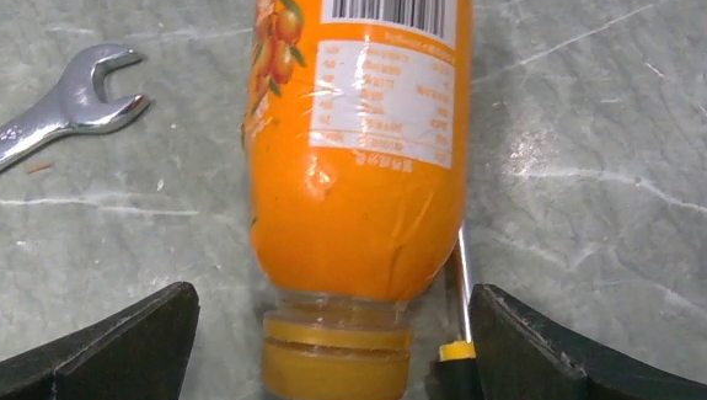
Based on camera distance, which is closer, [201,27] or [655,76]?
[655,76]

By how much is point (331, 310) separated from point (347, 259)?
0.014m

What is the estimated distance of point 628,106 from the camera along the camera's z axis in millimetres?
178

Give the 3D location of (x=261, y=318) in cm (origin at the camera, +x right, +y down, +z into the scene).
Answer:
(-3.0, 3.8, 17.1)

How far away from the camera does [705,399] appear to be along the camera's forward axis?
6.7 cm

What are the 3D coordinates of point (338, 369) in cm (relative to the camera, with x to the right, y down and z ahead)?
(-0.4, 4.0, 12.5)

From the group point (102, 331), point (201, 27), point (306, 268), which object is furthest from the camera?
point (201, 27)

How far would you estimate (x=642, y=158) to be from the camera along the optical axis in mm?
172

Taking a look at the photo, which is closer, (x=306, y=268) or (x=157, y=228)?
(x=306, y=268)

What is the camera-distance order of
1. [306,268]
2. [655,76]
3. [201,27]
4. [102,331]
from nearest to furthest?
[102,331], [306,268], [655,76], [201,27]

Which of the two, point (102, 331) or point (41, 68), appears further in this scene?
point (41, 68)

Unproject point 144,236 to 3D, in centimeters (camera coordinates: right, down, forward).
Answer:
(-7.2, 1.3, 18.3)

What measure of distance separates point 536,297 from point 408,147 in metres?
0.074

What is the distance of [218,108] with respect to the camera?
0.634 feet

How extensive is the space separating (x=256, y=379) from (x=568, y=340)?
4.05 inches

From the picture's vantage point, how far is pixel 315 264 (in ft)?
0.405

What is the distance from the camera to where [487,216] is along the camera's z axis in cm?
17.2

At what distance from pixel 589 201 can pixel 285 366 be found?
0.357 ft

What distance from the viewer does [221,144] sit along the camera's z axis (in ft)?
0.621

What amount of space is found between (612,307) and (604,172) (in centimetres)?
4.3

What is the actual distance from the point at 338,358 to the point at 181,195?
92 millimetres

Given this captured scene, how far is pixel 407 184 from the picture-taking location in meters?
0.122

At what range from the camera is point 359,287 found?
0.411ft
